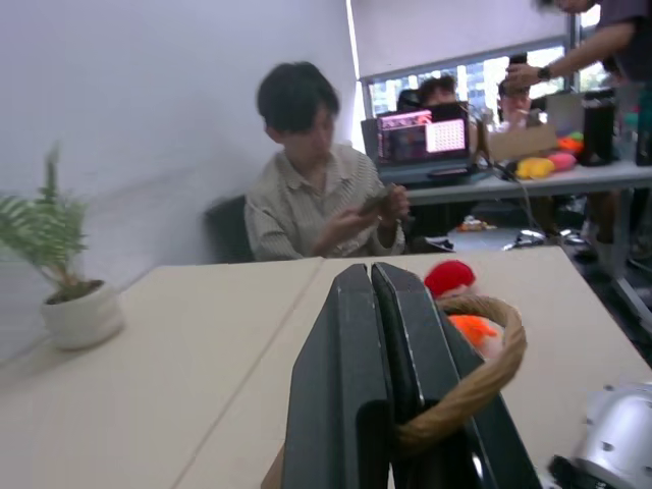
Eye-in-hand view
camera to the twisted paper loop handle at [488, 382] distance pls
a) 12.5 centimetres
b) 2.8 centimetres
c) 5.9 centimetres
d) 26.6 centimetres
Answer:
c
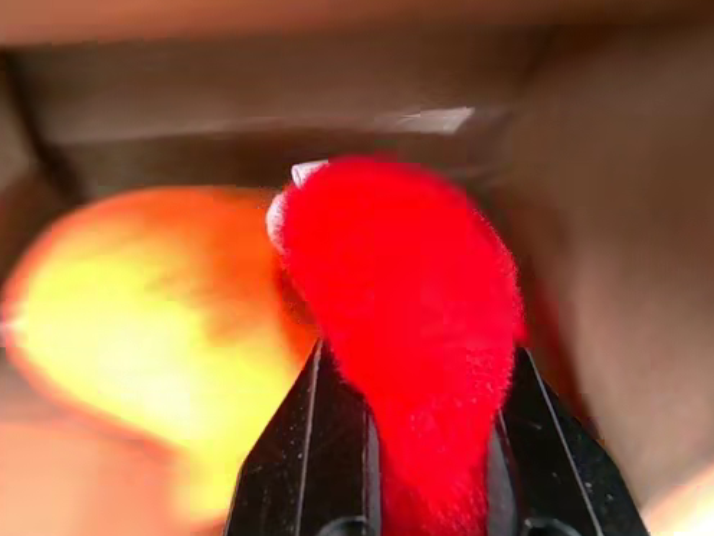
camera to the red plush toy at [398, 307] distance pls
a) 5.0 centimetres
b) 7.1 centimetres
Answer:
b
